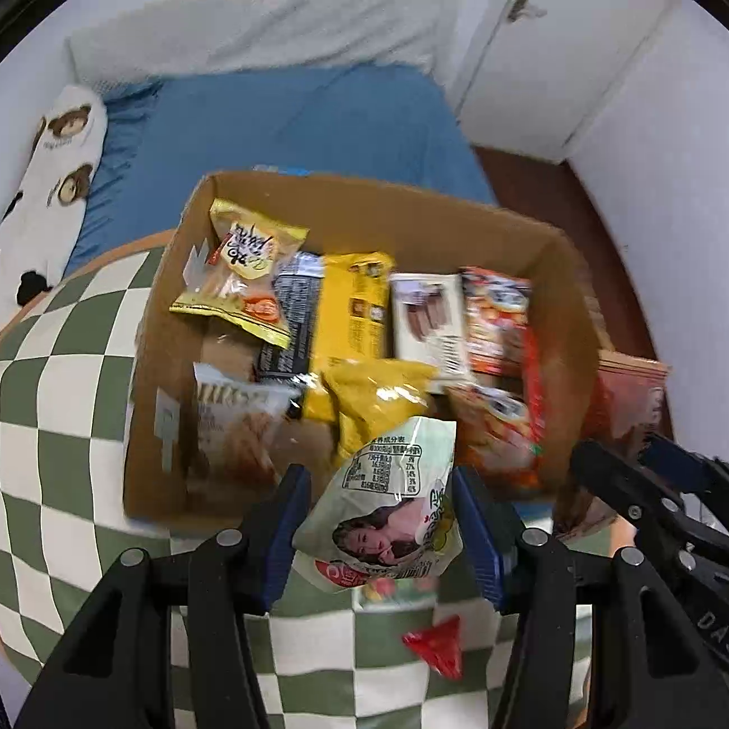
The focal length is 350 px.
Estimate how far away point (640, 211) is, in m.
1.233
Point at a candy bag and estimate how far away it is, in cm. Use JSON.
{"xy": [235, 289], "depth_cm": 21.4}
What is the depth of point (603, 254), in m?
1.518
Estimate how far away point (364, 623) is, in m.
0.251
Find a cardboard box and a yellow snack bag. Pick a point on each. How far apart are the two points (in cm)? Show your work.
Cardboard box: pixel (434, 234), depth ≈ 29.3 cm
Yellow snack bag: pixel (378, 393), depth ≈ 23.5 cm
Difference across the image ≈ 15.0 cm
Depth difference = 29.3 - 23.5 = 5.8 cm
Total distance = sqrt(difference across the image^2 + depth difference^2) = sqrt(15.0^2 + 5.8^2) = 16.1 cm
